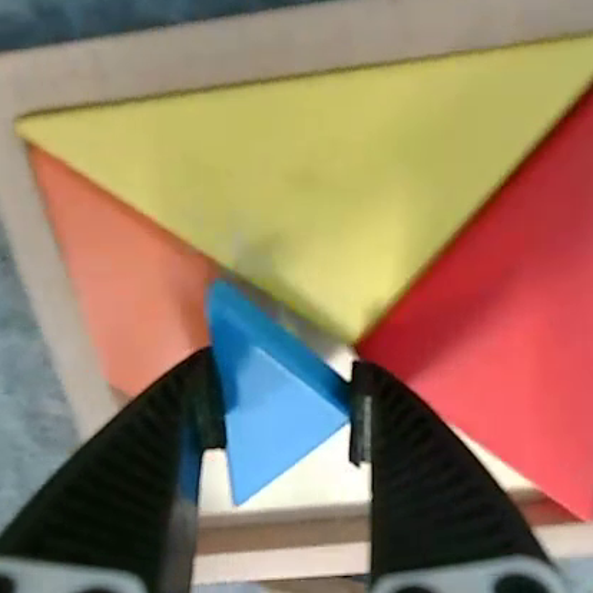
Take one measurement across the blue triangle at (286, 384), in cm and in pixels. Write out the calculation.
Actual size ≈ 2.1 cm
Edge pixels: (224, 393), (340, 377)
Apparent size = √((340 − 224)² + (393 − 377)²) = 117 px
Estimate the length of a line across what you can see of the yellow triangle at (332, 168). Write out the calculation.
Actual size ≈ 4.8 cm
Edge pixels: (319, 75), (356, 337)
Apparent size = √((356 − 319)² + (337 − 75)²) = 265 px
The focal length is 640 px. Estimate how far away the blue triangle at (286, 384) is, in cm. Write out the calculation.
Depth = focal length × actual size ÷ apparent size = 640 × 2.1 ÷ 117 = 11.5 cm
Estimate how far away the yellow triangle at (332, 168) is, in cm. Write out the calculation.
Depth = focal length × actual size ÷ apparent size = 640 × 4.8 ÷ 265 = 11.6 cm
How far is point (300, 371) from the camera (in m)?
0.111
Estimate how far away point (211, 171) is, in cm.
10.6
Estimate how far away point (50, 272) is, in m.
0.117
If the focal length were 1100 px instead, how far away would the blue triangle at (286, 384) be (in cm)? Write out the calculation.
Depth = focal length × actual size ÷ apparent size = 1100 × 2.1 ÷ 117 = 19.7 cm
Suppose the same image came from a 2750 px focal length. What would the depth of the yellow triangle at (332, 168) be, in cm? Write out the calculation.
Depth = focal length × actual size ÷ apparent size = 2750 × 4.8 ÷ 265 = 49.8 cm
